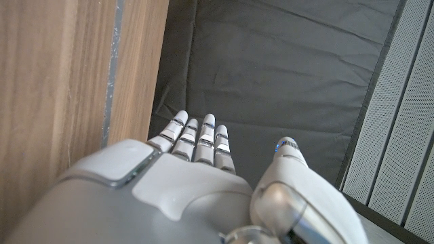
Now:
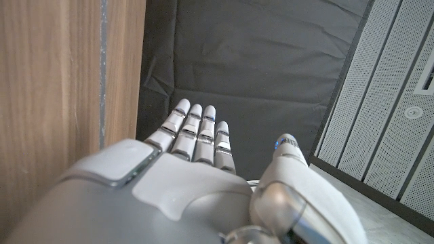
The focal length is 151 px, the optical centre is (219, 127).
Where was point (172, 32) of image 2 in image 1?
[186, 63]
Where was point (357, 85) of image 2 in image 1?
[383, 114]
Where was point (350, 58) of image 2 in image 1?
[373, 86]
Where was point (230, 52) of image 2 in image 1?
[243, 81]
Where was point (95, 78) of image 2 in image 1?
[99, 111]
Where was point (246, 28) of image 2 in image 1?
[259, 57]
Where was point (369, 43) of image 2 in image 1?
[393, 70]
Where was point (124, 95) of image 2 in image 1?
[132, 125]
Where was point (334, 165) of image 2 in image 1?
[363, 203]
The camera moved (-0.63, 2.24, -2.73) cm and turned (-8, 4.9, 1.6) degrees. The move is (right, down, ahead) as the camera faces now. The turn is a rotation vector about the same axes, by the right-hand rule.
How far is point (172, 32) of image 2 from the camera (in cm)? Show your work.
In image 1: (186, 63)
Lens distortion: small, but non-square pixels can throw off triangulation
Estimated depth: about 48.0 cm
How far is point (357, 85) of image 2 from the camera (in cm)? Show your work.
In image 1: (383, 114)
Lens distortion: small
Corrected for the turn = (383, 114) rotated by (8, -4.9, -1.6) degrees = (360, 90)
Shift in y = 90 - 85 = 5 px, too small to triangulate
Estimated depth: about 121.0 cm
